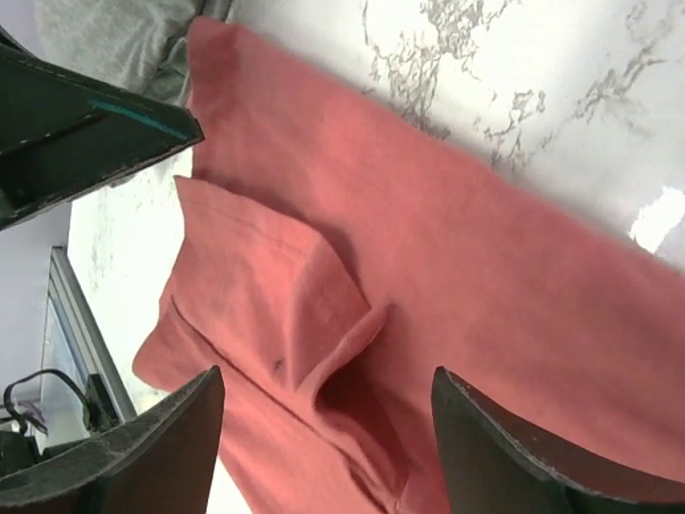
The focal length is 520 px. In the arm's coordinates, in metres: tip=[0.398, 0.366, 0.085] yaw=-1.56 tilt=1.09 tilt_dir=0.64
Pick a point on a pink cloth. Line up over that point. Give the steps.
Pink cloth: at (357, 256)
Where the gripper would land: (459, 357)
Offset right in the picture ≈ -0.051 m
Offset up in the picture ≈ 0.040 m
Picture right, in the arm's axes = (cos(yaw), sin(yaw)) = (cos(-1.56), sin(-1.56)) = (0.011, -1.000)
Picture up, in the arm's axes = (-sin(yaw), cos(yaw)) = (1.000, 0.011)
Move = offset right * picture right + offset up * picture up = -0.051 * (0.011, -1.000) + 0.040 * (1.000, 0.011) = (0.039, 0.051) m
Goal = tip + move = (0.398, 0.366) + (0.039, 0.051) = (0.437, 0.417) m
Distance to move = sqrt(0.039^2 + 0.051^2) = 0.064 m
Lined up before the move (within 0.02 m)? 0.064 >= 0.02, so no
